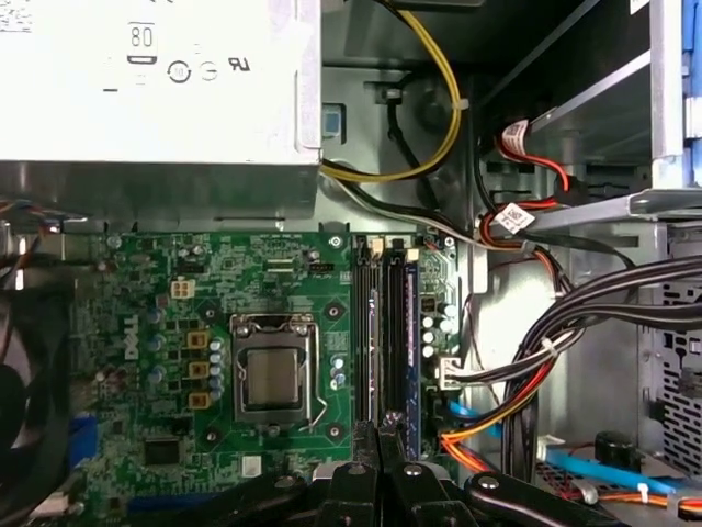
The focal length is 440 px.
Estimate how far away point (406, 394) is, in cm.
26.4
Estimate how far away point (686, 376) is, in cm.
28.7
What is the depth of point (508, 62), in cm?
26.7
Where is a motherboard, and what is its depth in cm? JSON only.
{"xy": [233, 351], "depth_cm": 26.0}
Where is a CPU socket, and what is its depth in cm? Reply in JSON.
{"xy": [274, 346], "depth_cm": 26.3}
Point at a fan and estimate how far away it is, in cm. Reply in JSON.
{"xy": [35, 362], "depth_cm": 19.1}
